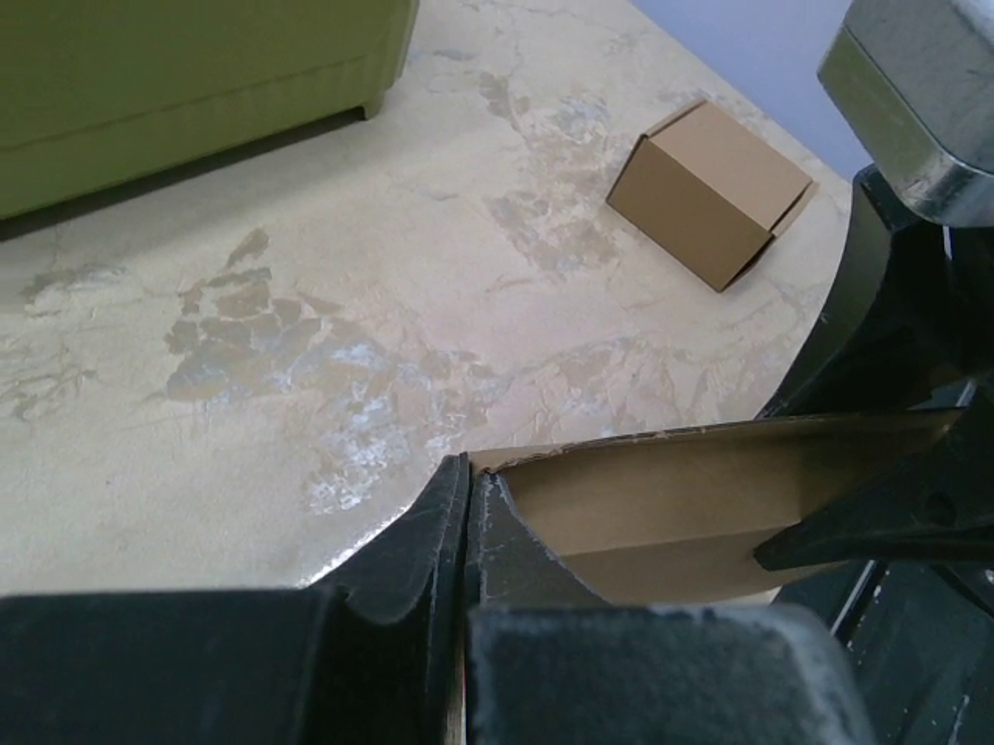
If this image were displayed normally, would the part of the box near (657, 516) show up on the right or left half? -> right
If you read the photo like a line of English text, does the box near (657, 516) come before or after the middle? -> after
